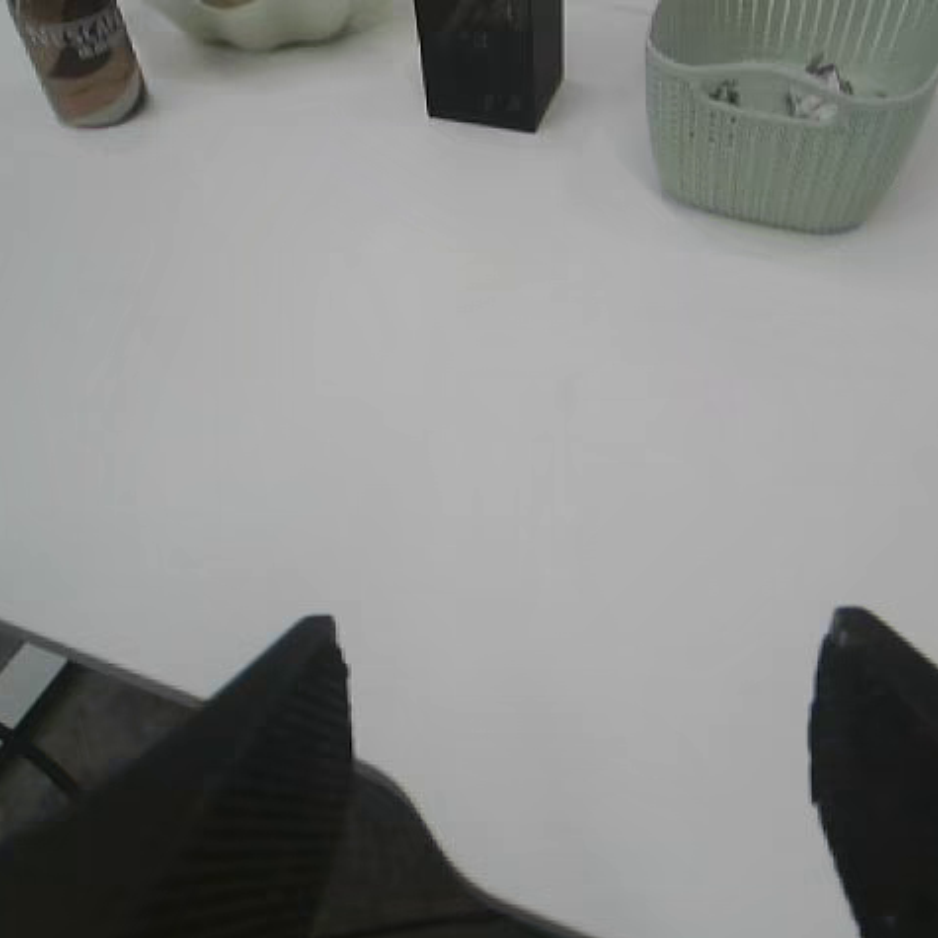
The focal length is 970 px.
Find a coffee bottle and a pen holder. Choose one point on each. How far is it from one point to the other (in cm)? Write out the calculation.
Coffee bottle: pixel (76, 60), depth ≈ 57.0 cm
Pen holder: pixel (490, 60), depth ≈ 57.8 cm
Gap across the image ≈ 24.1 cm
Depth gap = 57.8 − 57.0 = 0.8 cm
Total distance = √(gap across the image² + depth gap²) = √(24.1² + 0.8²) = 24.1 cm
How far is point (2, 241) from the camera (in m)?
0.532
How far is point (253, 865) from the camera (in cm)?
8.7
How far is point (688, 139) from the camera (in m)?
0.514
